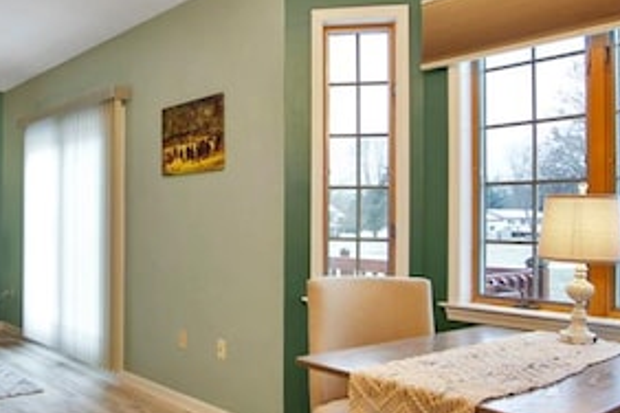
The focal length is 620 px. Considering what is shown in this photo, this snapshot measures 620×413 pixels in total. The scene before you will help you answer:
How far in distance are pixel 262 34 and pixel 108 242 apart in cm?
193

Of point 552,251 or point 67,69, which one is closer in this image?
point 552,251

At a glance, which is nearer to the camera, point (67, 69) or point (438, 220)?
point (438, 220)

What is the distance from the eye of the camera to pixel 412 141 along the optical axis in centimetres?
325

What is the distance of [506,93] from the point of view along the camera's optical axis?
10.2 feet

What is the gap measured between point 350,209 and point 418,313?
770mm

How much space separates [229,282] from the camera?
354 cm

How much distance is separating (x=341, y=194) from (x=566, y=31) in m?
1.21

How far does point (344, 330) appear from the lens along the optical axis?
2.66 metres

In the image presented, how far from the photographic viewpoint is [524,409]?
69.6 inches

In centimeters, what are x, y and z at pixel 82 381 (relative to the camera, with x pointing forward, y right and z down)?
(423, -165, 127)

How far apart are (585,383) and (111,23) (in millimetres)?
3567

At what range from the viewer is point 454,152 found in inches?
124

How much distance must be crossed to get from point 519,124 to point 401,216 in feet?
2.20

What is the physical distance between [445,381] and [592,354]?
0.69 meters

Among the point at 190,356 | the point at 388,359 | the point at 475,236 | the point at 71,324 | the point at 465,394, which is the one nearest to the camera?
the point at 465,394

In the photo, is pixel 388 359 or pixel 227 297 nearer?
pixel 388 359

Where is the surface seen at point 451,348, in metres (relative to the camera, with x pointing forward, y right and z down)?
(2.43, 0.49, 0.53)

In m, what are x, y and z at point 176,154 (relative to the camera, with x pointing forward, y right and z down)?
(3.88, -0.87, -0.33)

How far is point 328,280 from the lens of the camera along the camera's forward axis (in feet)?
8.72

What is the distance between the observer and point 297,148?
128 inches

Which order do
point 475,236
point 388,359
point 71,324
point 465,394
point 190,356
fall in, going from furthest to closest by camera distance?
point 71,324
point 190,356
point 475,236
point 388,359
point 465,394

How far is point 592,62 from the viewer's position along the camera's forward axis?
2866mm
